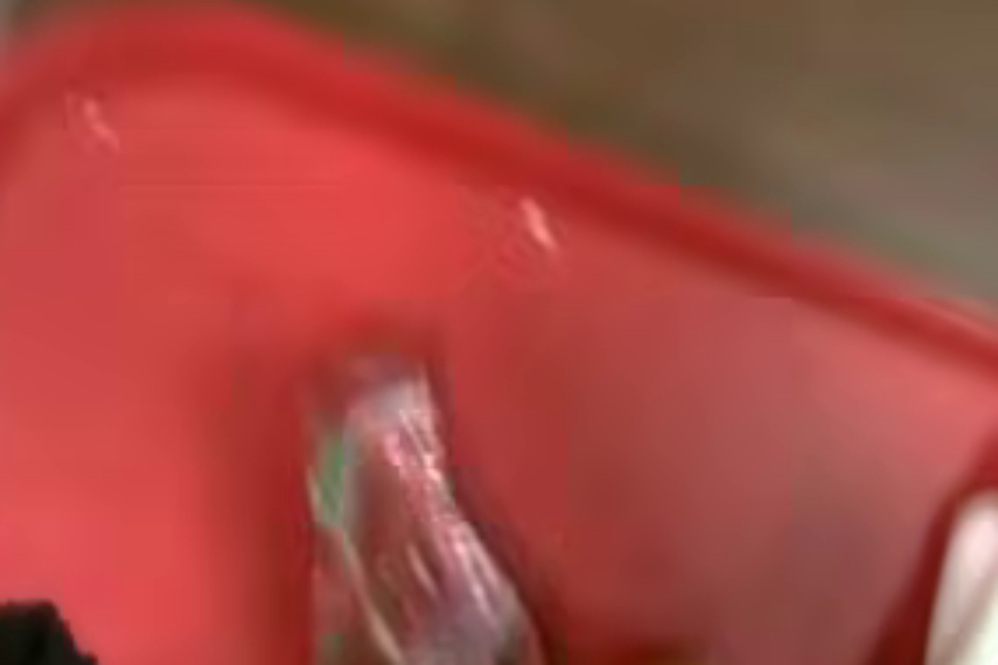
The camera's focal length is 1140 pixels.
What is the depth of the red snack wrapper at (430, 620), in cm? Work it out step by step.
Real size ~ 4.8 cm
Edge pixels: (314, 622), (535, 620)
Size in pixels = sqrt((535 - 314)**2 + (622 - 620)**2) = 221 px
Depth = focal length * real size / size in pixels = 1140 * 4.8 / 221 = 24.8 cm
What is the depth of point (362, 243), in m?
0.224
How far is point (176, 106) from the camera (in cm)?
20.6
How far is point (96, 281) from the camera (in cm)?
20.6
